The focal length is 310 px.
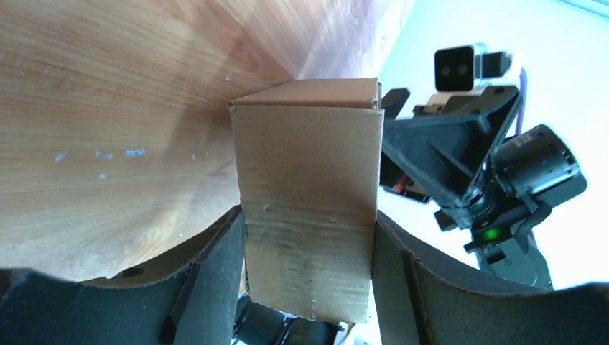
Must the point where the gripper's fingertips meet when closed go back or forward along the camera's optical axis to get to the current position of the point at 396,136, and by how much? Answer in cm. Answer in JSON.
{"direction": "forward", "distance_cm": 4.0}

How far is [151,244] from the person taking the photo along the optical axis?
5.89 inches

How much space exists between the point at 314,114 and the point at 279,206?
0.139 ft

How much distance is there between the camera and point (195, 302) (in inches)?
2.96

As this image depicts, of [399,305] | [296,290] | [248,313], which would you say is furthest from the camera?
[248,313]

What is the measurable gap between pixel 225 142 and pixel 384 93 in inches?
23.69

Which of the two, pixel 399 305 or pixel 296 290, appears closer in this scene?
pixel 399 305

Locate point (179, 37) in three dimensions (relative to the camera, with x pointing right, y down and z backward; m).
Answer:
(-0.043, -0.046, -0.102)

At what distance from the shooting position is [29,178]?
3.09 inches

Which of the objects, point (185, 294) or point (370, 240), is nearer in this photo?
point (185, 294)

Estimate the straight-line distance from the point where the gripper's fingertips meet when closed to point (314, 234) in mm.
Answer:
18

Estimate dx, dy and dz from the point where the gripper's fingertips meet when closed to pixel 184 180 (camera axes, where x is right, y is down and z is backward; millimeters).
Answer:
(-59, -15, 0)

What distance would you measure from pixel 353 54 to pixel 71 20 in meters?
0.320

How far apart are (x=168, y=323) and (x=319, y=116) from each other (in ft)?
0.259

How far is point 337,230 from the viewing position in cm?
13.0

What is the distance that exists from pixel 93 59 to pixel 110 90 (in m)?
0.011

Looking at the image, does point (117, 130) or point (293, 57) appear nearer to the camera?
point (117, 130)

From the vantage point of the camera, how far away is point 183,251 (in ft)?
0.290

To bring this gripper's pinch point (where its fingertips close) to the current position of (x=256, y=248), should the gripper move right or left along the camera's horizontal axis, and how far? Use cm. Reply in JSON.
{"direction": "left", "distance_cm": 2.4}

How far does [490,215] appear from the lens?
302 mm

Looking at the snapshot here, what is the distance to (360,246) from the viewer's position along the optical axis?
0.130 meters

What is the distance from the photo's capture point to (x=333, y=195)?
0.406 ft

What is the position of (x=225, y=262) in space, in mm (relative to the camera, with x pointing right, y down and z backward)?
(-27, 28, -100)

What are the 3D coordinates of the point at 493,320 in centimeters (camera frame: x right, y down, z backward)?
(3.0, 2.3, -5.0)

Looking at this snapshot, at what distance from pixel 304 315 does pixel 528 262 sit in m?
0.244

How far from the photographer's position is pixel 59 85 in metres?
0.075

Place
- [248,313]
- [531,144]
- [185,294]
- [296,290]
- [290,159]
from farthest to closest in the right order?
[248,313] > [531,144] > [296,290] > [290,159] > [185,294]
